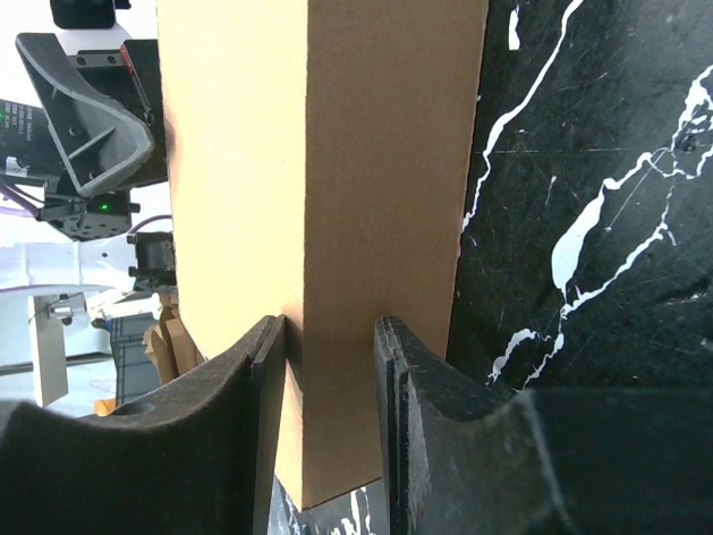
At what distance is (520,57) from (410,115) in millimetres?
34

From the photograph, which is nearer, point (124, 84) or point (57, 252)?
point (124, 84)

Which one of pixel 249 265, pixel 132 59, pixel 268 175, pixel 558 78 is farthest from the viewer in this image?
pixel 132 59

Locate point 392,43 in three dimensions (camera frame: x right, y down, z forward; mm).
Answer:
(10, -62, 124)

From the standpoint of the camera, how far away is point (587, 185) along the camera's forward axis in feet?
0.354

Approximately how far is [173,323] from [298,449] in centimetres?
92.3

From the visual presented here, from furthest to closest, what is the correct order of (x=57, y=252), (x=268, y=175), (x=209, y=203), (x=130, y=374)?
1. (x=130, y=374)
2. (x=57, y=252)
3. (x=209, y=203)
4. (x=268, y=175)

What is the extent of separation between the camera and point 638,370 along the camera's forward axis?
99 millimetres

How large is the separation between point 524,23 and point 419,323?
9.7cm

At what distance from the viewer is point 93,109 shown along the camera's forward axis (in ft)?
0.885

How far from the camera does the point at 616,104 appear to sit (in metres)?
0.100

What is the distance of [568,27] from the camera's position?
11.0 cm

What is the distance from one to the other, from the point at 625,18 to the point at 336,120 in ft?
0.230

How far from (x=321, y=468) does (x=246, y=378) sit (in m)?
0.064

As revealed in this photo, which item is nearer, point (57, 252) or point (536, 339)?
point (536, 339)

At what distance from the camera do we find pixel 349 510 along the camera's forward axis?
0.944 feet

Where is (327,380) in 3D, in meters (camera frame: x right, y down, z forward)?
(-0.009, 0.036, 0.141)

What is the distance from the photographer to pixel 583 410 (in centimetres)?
3.5

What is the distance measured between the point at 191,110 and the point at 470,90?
148mm

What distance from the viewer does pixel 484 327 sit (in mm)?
148

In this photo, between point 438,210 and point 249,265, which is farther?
point 249,265

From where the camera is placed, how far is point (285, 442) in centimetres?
15.4

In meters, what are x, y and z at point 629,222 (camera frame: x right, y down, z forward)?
(0.061, -0.010, 0.099)
